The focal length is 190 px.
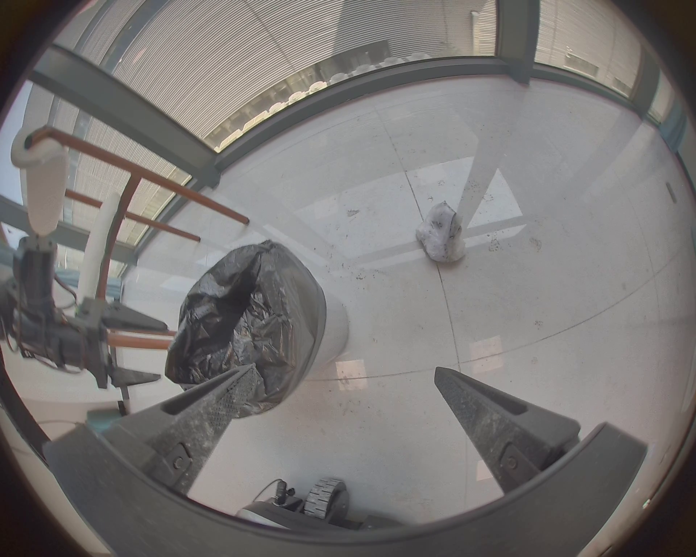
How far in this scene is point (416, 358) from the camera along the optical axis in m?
0.351

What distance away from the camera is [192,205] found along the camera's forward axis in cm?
79.1

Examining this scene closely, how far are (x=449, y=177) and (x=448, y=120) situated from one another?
0.226 meters

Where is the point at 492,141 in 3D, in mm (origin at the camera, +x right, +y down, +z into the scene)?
(395, -372, 353)

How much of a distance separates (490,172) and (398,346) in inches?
18.50

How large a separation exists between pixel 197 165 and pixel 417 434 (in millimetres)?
1186

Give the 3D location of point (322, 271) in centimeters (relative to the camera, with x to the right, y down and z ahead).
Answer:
(-6.0, -2.1, 45.6)

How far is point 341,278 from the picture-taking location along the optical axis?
1.429 feet

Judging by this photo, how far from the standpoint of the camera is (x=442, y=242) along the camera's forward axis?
1.077ft

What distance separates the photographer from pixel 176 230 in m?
0.550

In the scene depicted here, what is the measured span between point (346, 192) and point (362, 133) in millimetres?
227

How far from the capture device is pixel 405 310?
376 mm

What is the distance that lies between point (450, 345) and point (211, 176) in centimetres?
107.5

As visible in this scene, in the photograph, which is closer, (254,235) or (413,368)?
(413,368)

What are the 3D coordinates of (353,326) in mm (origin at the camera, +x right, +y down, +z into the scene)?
(14, 104, 408)

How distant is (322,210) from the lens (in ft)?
1.594

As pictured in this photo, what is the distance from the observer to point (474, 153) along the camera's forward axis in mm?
368

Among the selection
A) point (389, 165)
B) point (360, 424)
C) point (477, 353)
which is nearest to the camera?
point (477, 353)

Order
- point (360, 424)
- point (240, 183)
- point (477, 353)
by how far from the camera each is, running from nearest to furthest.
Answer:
point (477, 353)
point (360, 424)
point (240, 183)

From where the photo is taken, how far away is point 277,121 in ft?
1.898

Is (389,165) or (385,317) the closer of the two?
(385,317)

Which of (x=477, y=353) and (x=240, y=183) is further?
(x=240, y=183)

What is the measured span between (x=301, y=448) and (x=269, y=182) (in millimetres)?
830
